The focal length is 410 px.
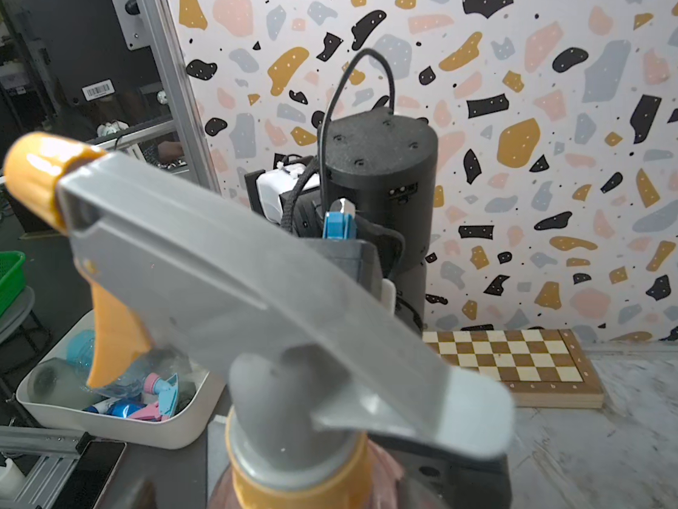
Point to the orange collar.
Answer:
(303, 499)

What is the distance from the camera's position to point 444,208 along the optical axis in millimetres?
689

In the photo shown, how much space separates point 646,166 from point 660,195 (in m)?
0.05

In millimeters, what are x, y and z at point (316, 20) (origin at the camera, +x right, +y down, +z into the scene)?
(-36, -300, 571)

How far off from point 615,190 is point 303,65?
0.48 metres

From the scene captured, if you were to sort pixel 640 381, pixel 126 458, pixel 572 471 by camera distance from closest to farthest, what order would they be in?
pixel 572 471, pixel 126 458, pixel 640 381

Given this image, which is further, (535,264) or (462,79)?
(535,264)

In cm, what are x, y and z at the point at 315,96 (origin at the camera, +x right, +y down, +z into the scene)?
(-4.0, -21.9, 61.7)

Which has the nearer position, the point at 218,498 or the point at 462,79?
the point at 218,498

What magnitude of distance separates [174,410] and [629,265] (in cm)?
73.9

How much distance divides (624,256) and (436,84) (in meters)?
0.39

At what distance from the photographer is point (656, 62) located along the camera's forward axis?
0.58 meters

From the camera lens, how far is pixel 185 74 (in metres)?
0.60

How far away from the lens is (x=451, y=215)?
2.279 ft

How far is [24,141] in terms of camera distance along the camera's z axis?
2.65 inches

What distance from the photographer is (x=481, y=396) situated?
6.3 cm

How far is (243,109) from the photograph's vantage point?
0.63m

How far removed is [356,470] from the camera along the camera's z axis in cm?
7.7
